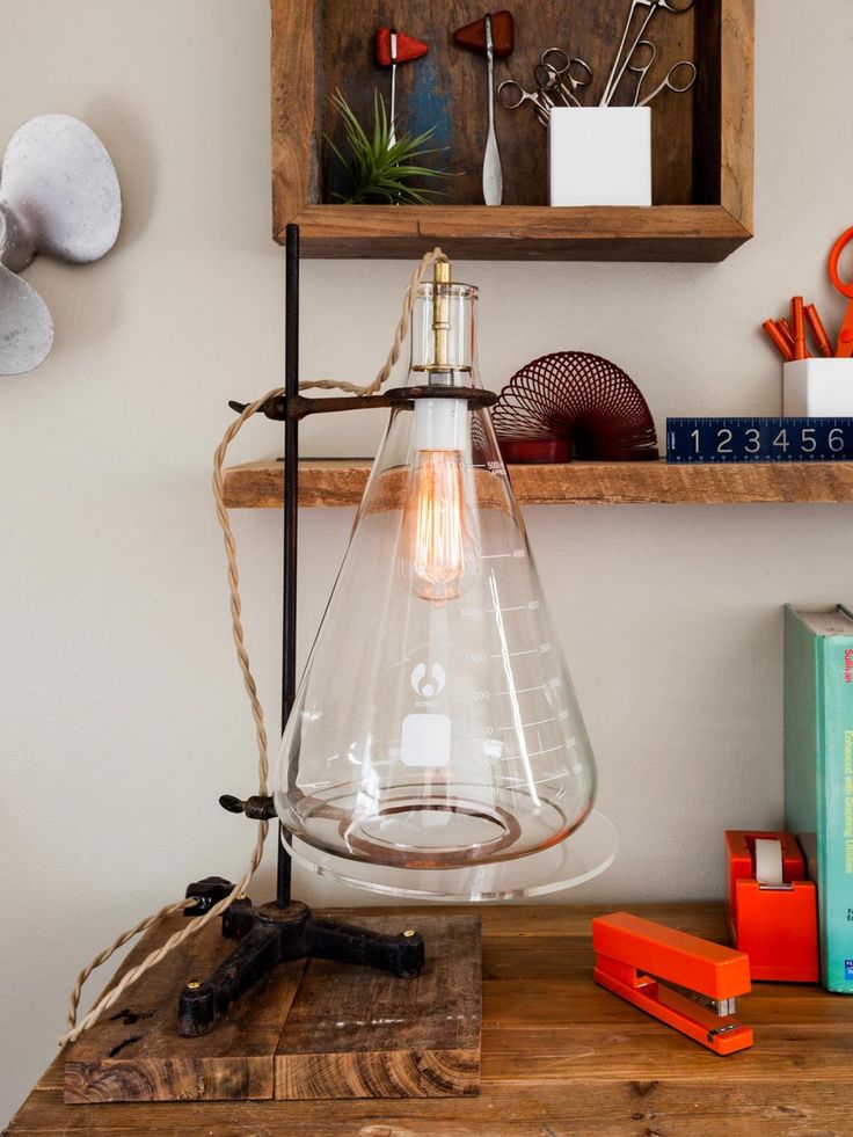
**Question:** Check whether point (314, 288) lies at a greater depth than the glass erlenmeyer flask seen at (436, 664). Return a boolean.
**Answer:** True

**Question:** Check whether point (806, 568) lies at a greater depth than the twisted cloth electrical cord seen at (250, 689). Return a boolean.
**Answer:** True

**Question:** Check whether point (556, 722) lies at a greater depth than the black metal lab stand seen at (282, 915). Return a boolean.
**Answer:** False

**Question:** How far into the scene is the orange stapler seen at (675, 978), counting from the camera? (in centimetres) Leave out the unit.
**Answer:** 108.4

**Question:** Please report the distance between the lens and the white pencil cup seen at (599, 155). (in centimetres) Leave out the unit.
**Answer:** 116.0

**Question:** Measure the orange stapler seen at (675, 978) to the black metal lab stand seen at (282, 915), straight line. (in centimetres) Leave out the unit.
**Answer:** 27.3

